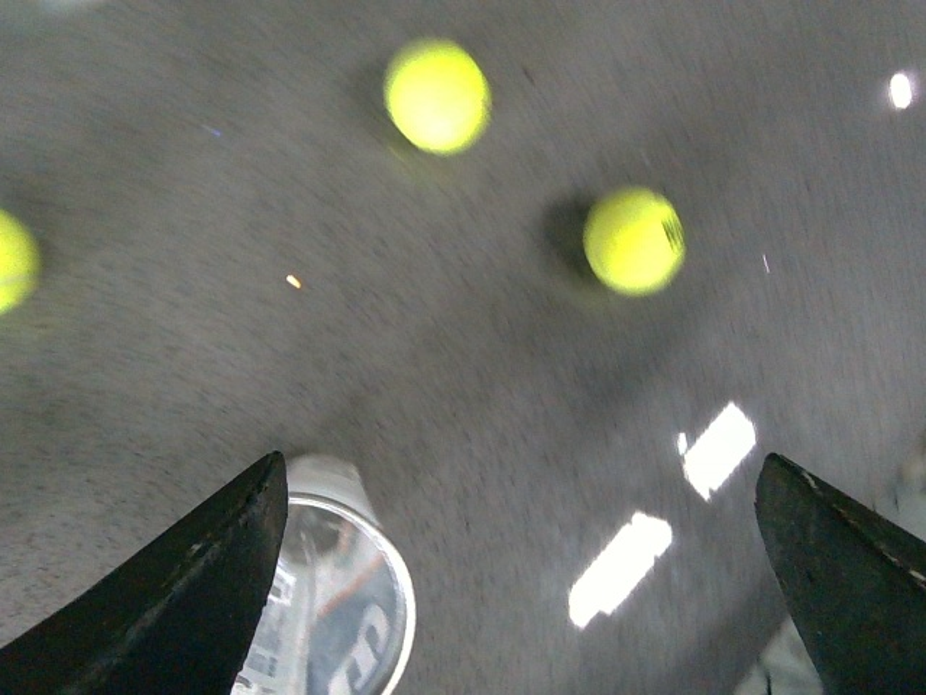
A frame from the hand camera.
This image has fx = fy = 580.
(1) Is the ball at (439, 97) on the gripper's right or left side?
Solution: left
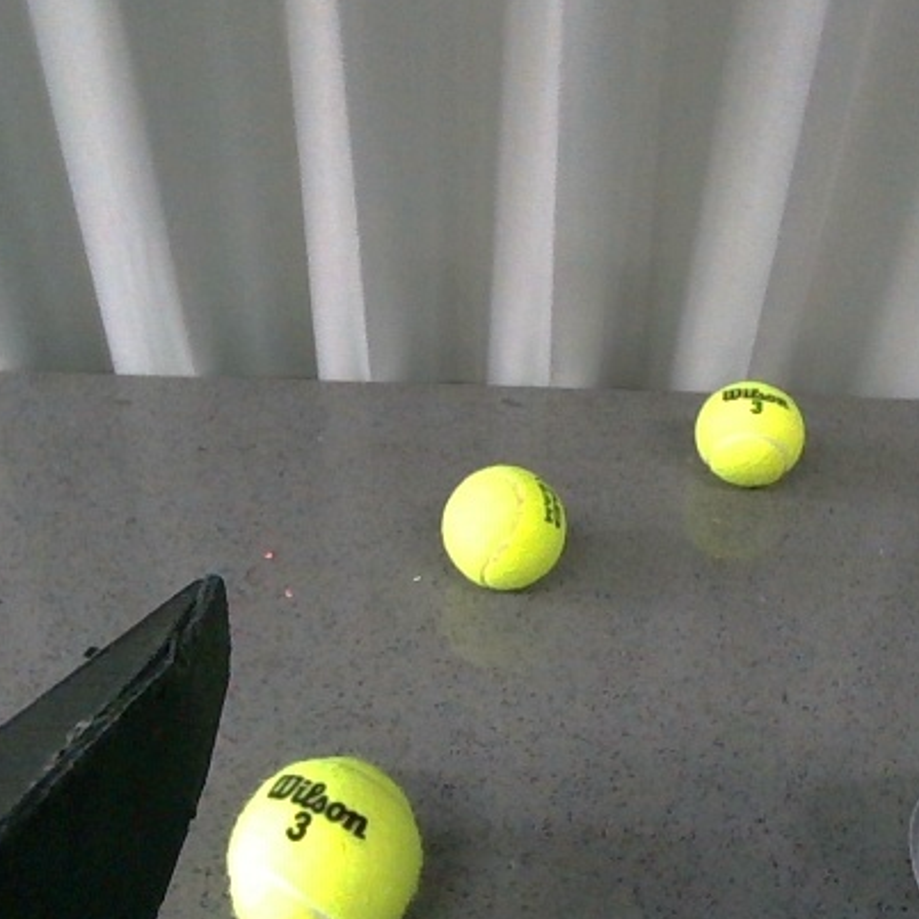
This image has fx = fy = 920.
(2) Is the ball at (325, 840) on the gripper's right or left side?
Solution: left
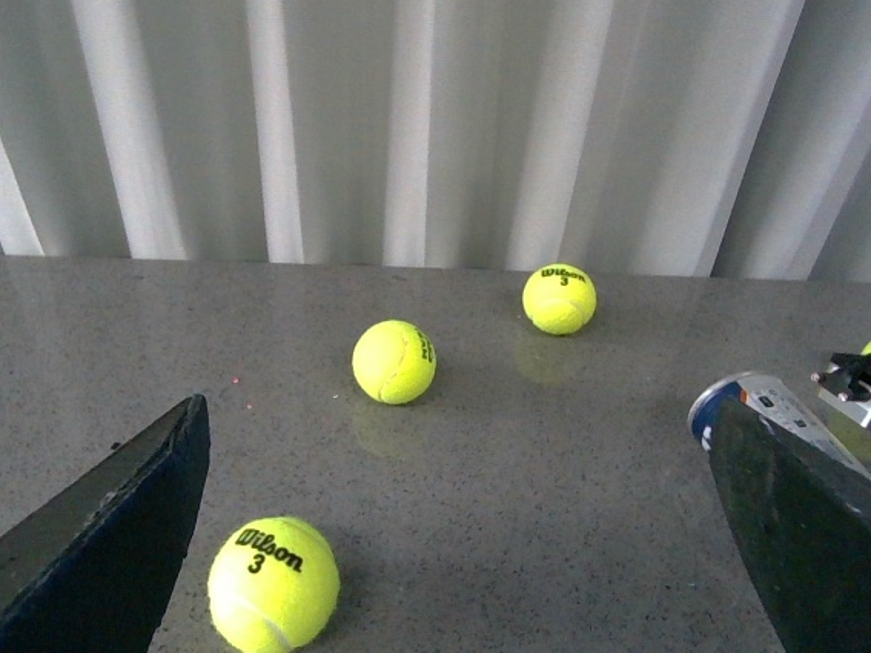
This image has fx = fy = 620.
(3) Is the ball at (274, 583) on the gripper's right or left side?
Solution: left
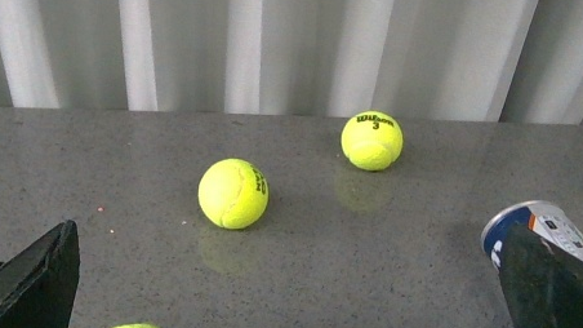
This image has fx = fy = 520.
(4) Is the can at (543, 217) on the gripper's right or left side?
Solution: right
